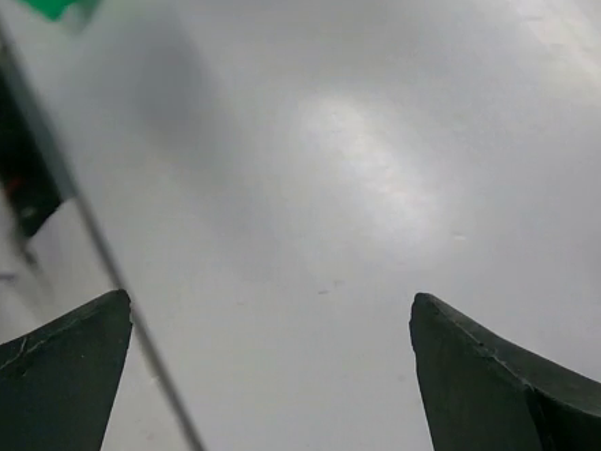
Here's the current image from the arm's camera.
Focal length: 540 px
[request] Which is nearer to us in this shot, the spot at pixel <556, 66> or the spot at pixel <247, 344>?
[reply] the spot at pixel <556, 66>
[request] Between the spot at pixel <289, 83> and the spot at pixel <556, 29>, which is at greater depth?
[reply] the spot at pixel <289, 83>
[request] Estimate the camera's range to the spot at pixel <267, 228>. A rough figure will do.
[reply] 401 mm
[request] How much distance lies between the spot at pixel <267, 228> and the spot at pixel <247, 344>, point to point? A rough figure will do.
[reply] 93 mm
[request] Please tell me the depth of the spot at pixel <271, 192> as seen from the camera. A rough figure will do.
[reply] 398 mm
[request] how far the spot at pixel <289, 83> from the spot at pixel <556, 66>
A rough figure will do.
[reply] 175 mm
